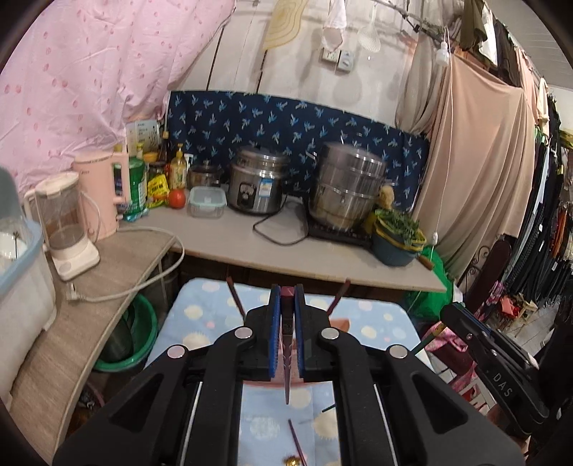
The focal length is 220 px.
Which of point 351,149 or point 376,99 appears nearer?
point 351,149

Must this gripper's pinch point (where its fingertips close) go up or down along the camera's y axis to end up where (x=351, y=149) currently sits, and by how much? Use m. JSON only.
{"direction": "up", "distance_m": 0.335}

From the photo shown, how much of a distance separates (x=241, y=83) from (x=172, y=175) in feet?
2.035

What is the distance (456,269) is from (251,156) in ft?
4.559

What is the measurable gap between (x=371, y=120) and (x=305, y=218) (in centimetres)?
61.9

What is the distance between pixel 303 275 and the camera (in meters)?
0.668

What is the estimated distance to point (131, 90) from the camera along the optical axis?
60.5 centimetres

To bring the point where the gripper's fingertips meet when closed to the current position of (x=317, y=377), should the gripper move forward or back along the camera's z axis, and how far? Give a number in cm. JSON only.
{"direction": "back", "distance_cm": 6.6}

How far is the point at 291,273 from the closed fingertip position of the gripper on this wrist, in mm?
540

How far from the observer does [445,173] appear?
3.034 ft

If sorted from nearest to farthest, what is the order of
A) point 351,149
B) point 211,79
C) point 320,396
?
point 320,396 < point 351,149 < point 211,79

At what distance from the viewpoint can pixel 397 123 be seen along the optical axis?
107.2 centimetres

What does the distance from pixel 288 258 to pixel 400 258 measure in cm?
44.7

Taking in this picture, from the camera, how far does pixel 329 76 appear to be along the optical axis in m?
0.966

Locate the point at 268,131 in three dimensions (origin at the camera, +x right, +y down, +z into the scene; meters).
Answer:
(-0.095, -0.500, 1.014)

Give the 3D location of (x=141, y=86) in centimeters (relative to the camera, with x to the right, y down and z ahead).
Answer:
(-62.9, -63.1, 63.9)

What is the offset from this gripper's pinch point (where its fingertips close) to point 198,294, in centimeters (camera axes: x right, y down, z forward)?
(-23.4, 12.9, 40.0)

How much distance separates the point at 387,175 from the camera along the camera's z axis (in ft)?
3.541

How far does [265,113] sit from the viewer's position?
0.966 m

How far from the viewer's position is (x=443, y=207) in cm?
102.0

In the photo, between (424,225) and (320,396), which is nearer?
(320,396)

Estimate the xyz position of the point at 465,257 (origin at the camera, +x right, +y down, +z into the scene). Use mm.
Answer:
(1128, 159, 1051)

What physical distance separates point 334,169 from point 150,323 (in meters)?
0.842

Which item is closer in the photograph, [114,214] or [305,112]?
[114,214]

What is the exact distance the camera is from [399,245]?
0.733 m

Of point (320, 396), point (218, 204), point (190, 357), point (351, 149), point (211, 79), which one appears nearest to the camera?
point (190, 357)

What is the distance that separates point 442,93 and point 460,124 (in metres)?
0.199
